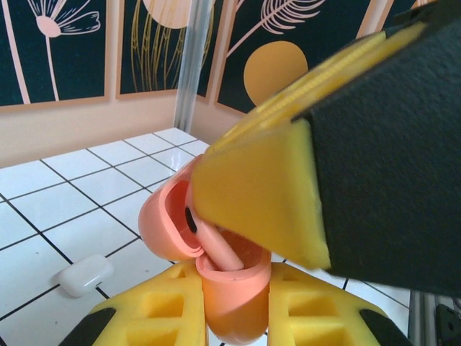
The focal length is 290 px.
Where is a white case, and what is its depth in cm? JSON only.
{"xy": [85, 274], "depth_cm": 35.5}
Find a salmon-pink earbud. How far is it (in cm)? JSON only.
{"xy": [220, 246], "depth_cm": 7.9}
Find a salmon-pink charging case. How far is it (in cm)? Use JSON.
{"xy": [232, 306], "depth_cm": 7.4}
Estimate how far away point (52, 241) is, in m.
0.407
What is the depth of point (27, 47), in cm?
48.5
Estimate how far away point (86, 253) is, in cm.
40.3
